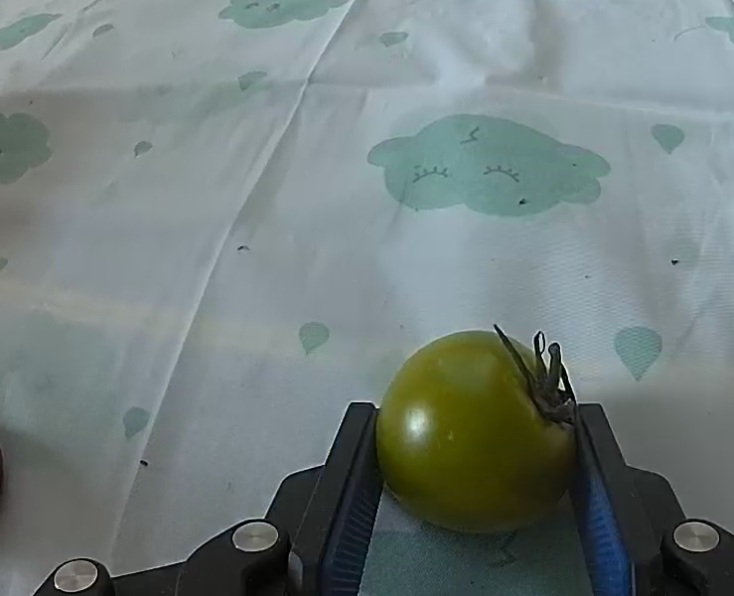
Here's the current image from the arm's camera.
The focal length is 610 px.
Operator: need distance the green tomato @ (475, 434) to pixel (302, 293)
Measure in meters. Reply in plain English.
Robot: Somewhere around 0.075 meters.
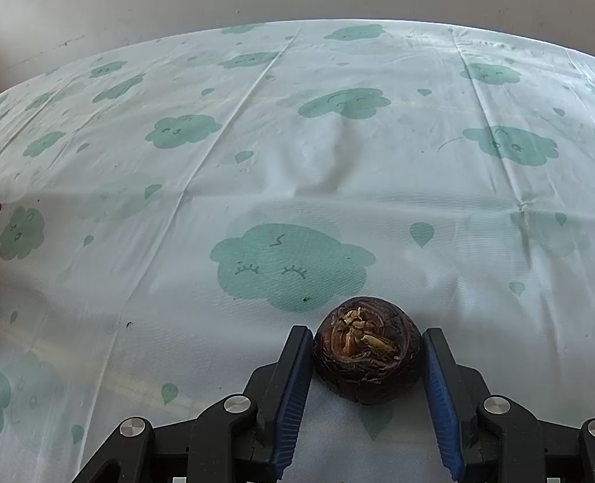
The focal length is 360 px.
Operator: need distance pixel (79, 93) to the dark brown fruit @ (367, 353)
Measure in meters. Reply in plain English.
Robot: Somewhere around 0.466 meters.
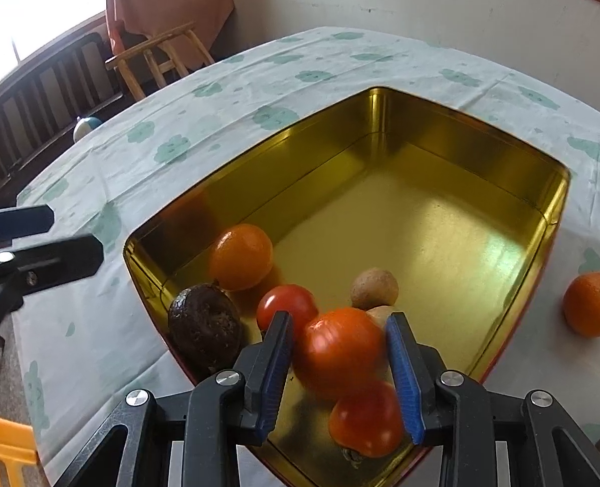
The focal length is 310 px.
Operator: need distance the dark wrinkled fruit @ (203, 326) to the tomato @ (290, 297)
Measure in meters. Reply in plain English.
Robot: Somewhere around 0.043 meters.
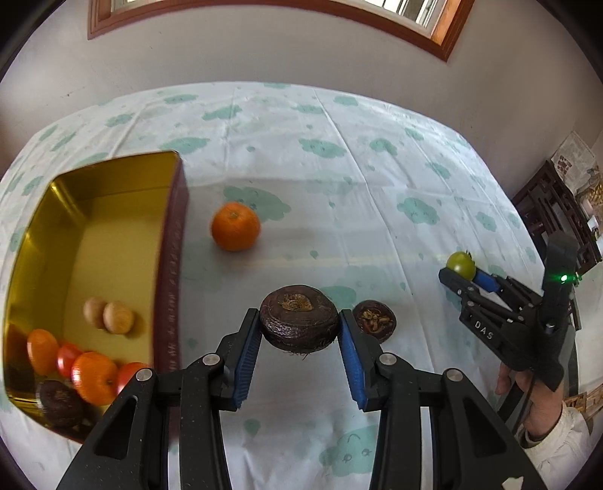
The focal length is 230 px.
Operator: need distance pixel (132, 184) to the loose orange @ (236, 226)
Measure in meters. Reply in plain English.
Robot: Somewhere around 0.139 meters.
